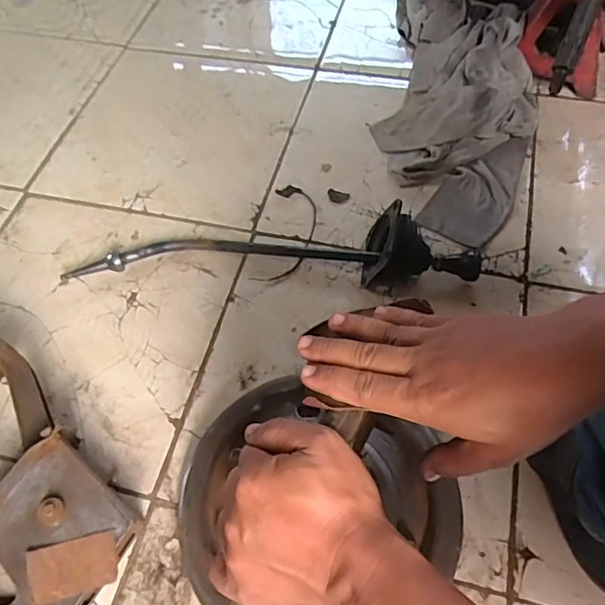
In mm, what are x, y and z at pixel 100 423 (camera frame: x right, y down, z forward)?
(-251, 150, 662)

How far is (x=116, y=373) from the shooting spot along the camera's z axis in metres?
0.70

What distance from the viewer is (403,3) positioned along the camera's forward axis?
1.03 m

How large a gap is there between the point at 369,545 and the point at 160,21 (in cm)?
110.2

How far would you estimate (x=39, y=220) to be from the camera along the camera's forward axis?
82.2 centimetres

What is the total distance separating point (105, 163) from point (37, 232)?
0.517ft

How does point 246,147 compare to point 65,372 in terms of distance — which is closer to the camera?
point 65,372

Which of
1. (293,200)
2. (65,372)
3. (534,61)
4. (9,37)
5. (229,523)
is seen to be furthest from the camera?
(9,37)

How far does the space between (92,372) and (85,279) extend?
0.479ft

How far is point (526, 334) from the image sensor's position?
290mm

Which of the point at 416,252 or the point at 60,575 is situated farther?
the point at 416,252

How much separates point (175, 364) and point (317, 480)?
0.46 meters

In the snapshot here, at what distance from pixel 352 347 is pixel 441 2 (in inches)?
36.26

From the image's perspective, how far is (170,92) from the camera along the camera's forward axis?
0.97 metres

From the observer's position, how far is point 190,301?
0.75 metres

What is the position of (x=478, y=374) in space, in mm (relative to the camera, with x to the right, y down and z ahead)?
(94, 38, 285)

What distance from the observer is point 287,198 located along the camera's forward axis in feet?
2.71

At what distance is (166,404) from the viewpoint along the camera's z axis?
0.68 meters

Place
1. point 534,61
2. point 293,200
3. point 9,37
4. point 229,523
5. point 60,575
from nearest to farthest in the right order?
point 229,523, point 60,575, point 293,200, point 534,61, point 9,37

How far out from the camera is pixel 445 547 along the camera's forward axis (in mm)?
549

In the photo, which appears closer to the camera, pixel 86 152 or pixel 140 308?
pixel 140 308

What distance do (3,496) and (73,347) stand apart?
217 mm

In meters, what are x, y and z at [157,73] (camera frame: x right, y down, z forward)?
(-0.273, -0.429, 0.999)
